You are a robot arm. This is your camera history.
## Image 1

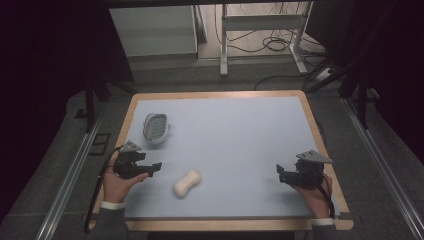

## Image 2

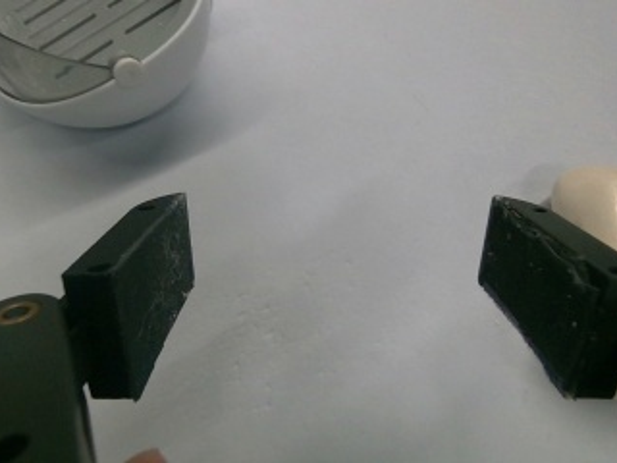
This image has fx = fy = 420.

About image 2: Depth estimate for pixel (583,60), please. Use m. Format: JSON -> {"value_m": 0.235}
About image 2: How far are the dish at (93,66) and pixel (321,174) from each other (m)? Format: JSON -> {"value_m": 0.093}
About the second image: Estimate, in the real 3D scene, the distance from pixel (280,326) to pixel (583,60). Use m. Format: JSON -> {"value_m": 0.228}
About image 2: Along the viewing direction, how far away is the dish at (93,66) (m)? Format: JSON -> {"value_m": 0.137}
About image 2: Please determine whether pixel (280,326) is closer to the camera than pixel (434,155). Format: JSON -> {"value": true}
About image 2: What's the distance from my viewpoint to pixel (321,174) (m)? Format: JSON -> {"value_m": 0.182}
